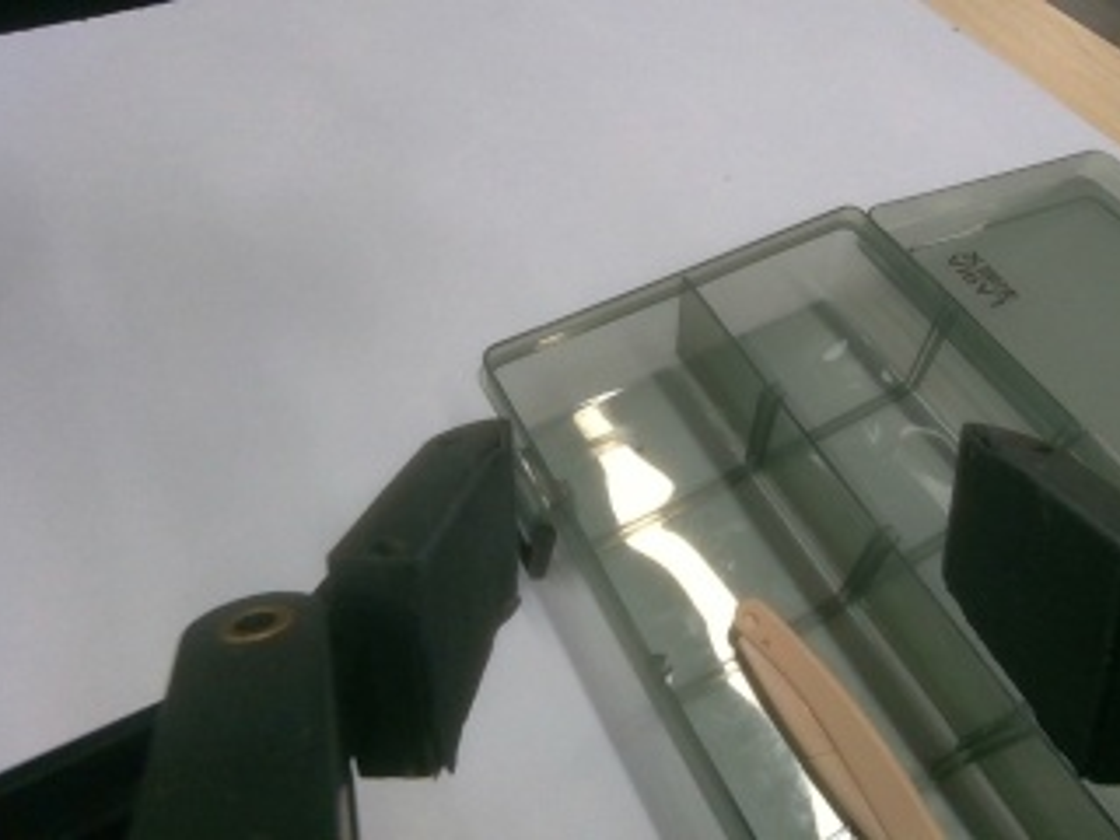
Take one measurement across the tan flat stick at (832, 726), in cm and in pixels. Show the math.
Physical size ≈ 1.9 cm
Endpoints: (797, 752), (859, 708)
Size in the image = √((859 - 797)² + (752 - 708)²) = 76 px
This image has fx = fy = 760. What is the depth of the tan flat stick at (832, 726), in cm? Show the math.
Distance = focal length · physical size / size in the image = 760 · 1.9 / 76 = 19.0 cm
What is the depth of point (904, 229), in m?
0.271
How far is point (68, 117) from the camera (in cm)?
32.1
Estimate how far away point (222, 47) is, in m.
0.352
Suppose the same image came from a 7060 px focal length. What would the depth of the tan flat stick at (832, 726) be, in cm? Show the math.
Distance = focal length · physical size / size in the image = 7060 · 1.9 / 76 = 176.5 cm
